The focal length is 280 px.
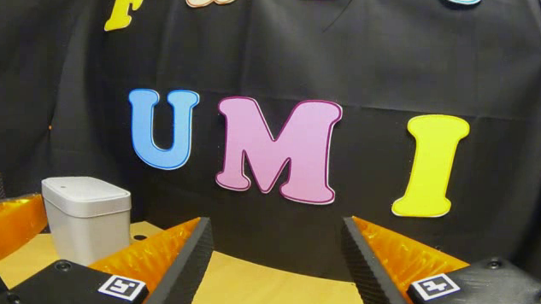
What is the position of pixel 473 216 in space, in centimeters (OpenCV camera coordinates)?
(50.4, 21.7, 52.7)

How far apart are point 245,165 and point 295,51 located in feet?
1.196

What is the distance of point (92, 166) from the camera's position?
3.335ft

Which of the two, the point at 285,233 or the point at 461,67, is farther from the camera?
the point at 285,233

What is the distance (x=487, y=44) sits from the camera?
0.448 m

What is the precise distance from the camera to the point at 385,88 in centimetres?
56.5

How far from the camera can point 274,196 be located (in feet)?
2.344

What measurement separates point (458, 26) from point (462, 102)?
0.708 ft

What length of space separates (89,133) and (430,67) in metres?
1.271

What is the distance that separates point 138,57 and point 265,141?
2.016 ft

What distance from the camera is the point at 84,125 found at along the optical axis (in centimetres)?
97.8

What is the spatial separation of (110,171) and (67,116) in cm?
33.8

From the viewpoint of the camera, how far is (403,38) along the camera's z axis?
0.533 meters

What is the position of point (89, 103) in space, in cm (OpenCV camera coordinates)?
(-80.4, -20.1, 98.3)

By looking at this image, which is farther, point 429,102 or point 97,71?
point 97,71

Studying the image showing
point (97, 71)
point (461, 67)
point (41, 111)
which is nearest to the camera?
point (461, 67)

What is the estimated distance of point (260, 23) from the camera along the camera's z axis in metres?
0.669

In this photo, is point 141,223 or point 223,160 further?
point 141,223

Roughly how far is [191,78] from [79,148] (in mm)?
676

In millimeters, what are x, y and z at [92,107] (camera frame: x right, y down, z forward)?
(-790, -186, 996)

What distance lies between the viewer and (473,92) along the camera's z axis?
0.485 metres

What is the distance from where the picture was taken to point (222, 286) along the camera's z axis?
684 mm

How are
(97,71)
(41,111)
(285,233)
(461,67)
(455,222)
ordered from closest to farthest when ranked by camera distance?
(461,67), (455,222), (285,233), (41,111), (97,71)
